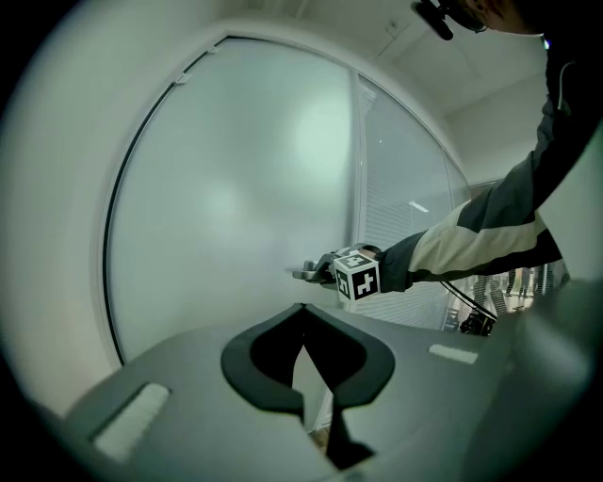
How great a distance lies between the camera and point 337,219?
51.8 cm

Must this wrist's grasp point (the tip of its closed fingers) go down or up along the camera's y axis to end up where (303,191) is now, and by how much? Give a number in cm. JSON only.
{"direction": "up", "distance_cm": 22.0}

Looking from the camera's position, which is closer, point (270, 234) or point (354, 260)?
point (354, 260)

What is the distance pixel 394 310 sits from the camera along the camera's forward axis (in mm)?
604

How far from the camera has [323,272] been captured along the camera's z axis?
14.62 inches

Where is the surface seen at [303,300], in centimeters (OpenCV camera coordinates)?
(0.4, 21.4, 47.1)

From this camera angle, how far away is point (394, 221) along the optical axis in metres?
0.611

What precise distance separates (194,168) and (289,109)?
440 millimetres

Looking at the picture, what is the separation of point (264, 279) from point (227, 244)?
0.512 feet

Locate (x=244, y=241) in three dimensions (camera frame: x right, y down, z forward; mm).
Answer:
(-177, 6, 415)

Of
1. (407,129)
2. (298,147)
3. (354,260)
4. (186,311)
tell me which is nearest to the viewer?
(354,260)

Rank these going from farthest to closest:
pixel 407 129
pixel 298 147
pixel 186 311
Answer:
pixel 407 129 > pixel 298 147 > pixel 186 311

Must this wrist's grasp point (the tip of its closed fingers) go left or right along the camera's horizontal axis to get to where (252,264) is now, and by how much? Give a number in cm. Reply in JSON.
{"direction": "left", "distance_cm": 16.1}

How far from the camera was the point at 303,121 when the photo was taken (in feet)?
1.592

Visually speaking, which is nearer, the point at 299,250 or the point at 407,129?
the point at 299,250

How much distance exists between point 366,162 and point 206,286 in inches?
30.93

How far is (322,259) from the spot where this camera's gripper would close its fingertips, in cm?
25.7

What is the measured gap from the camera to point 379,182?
0.585 metres

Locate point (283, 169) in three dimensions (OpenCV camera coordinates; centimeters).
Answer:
(-6.7, -23.9, 45.6)

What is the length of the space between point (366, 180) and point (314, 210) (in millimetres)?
289

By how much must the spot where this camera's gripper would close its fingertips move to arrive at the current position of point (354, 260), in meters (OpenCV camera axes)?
(0.089, -0.015, 0.144)

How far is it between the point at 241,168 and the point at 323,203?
0.305 m

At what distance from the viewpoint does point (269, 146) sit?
0.442m

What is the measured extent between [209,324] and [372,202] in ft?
2.496

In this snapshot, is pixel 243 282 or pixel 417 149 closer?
pixel 243 282

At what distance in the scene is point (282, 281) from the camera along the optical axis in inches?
17.68

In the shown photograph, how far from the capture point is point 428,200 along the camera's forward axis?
75.3 cm
